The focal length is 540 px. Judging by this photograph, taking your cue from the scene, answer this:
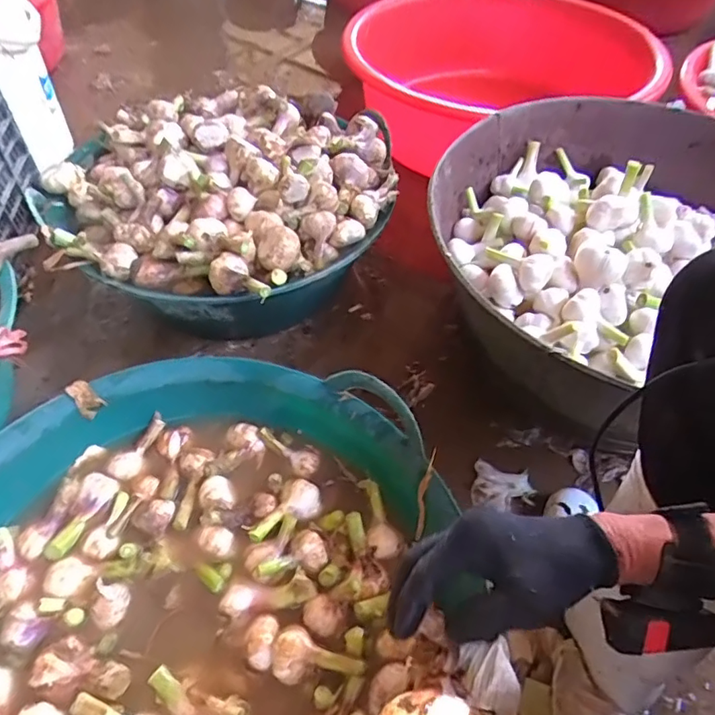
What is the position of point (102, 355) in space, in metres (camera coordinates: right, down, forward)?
(-0.393, -0.003, 0.825)

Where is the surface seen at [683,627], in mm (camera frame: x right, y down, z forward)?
(201, 167, 331)

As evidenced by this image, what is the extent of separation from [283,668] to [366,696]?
0.256 ft

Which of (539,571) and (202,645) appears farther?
(202,645)

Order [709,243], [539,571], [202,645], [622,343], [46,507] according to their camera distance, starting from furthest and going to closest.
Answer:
[709,243], [622,343], [46,507], [202,645], [539,571]

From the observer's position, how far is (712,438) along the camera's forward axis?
41.4 centimetres

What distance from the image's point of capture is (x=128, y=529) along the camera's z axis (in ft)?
1.868

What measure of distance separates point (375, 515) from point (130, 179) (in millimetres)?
563

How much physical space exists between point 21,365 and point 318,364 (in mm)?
471

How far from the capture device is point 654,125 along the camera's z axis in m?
0.812

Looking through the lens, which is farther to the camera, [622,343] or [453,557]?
[622,343]

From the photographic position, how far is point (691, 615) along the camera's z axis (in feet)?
1.085

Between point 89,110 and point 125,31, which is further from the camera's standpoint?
point 125,31

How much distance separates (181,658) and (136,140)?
2.410 ft

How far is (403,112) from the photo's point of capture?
3.187 feet

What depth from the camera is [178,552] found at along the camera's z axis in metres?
0.549

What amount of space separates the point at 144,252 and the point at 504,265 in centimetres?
48.7

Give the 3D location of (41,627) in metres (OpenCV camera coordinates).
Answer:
(-0.298, 0.255, 0.504)

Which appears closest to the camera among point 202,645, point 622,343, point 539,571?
point 539,571

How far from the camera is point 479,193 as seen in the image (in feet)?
2.912

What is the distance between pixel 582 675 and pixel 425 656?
0.935 ft

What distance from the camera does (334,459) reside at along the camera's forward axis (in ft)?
2.065

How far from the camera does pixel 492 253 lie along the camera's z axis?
2.385 ft
